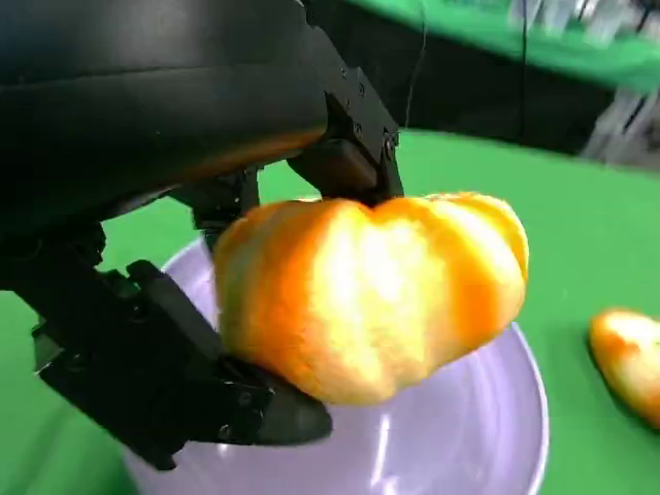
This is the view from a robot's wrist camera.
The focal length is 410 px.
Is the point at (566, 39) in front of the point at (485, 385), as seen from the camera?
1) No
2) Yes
1

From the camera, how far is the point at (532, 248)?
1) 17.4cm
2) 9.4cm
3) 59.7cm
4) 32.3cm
4

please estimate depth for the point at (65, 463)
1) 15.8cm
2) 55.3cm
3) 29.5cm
1

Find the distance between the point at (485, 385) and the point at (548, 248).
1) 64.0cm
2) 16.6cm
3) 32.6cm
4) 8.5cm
2

